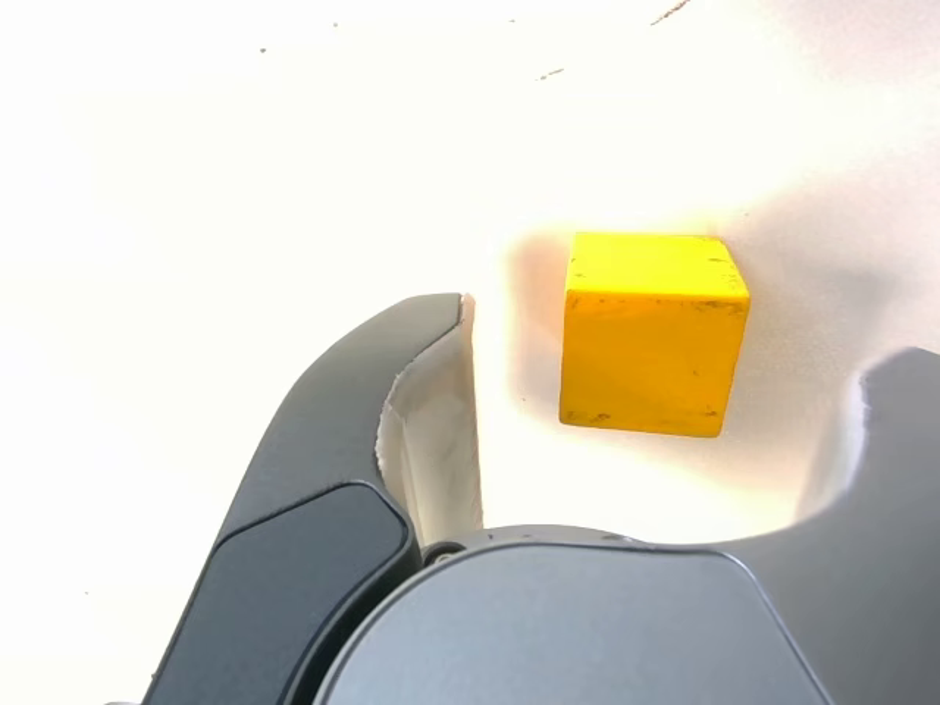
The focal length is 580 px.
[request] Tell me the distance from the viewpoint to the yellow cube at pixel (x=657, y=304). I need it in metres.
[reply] 0.120m.
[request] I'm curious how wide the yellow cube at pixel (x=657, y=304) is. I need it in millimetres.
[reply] Somewhere near 37mm.
